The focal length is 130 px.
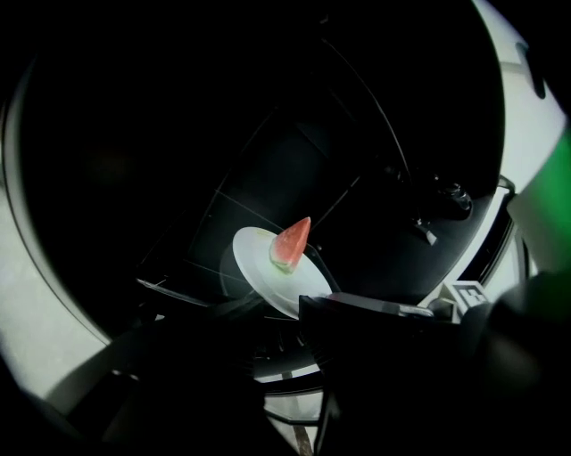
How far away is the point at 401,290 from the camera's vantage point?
17.8 centimetres

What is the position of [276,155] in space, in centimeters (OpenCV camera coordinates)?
(-2.1, -16.0, 26.9)

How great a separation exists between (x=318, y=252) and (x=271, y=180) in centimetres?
22.6

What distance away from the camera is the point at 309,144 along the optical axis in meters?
0.272

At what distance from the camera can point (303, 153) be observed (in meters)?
0.281

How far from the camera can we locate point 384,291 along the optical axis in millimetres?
200

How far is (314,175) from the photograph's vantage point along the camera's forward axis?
31.7cm

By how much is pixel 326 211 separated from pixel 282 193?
144 mm

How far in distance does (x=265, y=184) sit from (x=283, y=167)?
0.186 feet

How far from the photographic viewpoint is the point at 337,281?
0.930 ft

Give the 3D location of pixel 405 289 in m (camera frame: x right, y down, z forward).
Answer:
(0.203, 0.103, 0.173)

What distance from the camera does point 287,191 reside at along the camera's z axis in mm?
325

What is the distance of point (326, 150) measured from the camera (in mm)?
285

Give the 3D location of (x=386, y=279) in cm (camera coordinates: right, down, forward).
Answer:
(18.6, 9.3, 20.7)

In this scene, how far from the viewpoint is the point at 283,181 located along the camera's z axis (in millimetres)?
309
